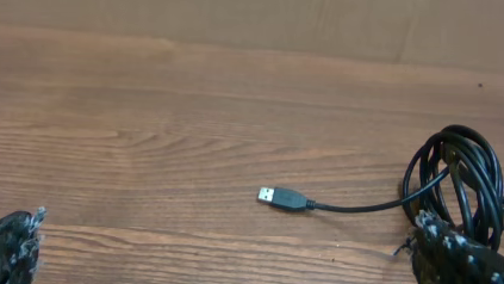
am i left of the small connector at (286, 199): Yes.
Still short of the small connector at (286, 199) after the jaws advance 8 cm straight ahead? Yes.
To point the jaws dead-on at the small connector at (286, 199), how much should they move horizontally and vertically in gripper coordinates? Right 4.7 cm, down 14.9 cm.
